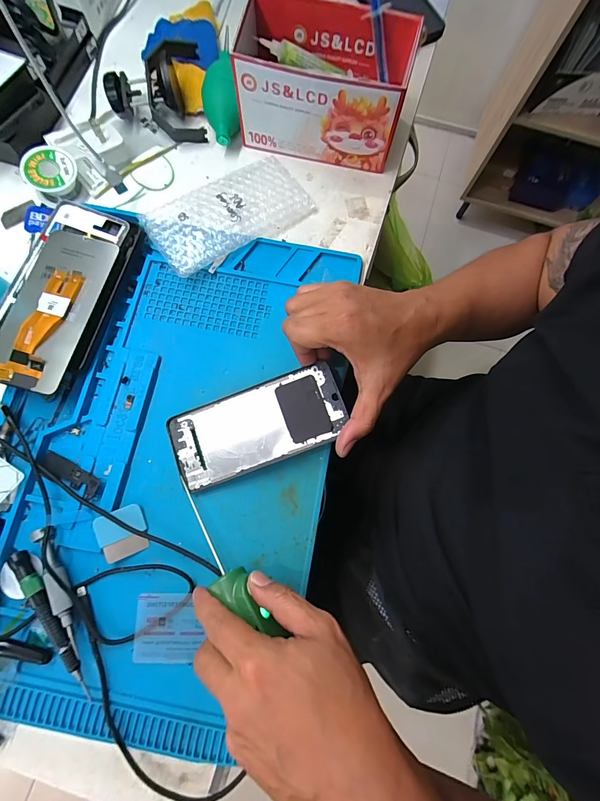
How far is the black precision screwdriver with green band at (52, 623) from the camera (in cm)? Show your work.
Edges: (14, 551), (87, 695)
True size ≈ 13.4 cm
Size in the image = √((87 - 14)² + (695 - 551)²) = 161 px
Focal length ≈ 350 px
Distance from the camera = focal length × true size / size in the image = 350 × 13.4 / 161 = 29.1 cm
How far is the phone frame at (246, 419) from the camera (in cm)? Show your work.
Edges: (176, 458), (341, 396)
True size ≈ 16.6 cm
Size in the image = √((341 - 176)² + (458 - 396)²) = 176 px
Distance from the camera = focal length × true size / size in the image = 350 × 16.6 / 176 = 33.0 cm
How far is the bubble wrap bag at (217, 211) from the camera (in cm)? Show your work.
Edges: (159, 251), (299, 183)
True size ≈ 17.0 cm
Size in the image = √((299 - 159)² + (251 - 183)²) = 156 px
Distance from the camera = focal length × true size / size in the image = 350 × 17.0 / 156 = 38.1 cm
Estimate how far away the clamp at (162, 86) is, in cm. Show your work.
Edges: (104, 75), (207, 142)
True size ≈ 14.1 cm
Size in the image = √((207 - 104)² + (142 - 75)²) = 123 px
Distance from the camera = focal length × true size / size in the image = 350 × 14.1 / 123 = 40.1 cm
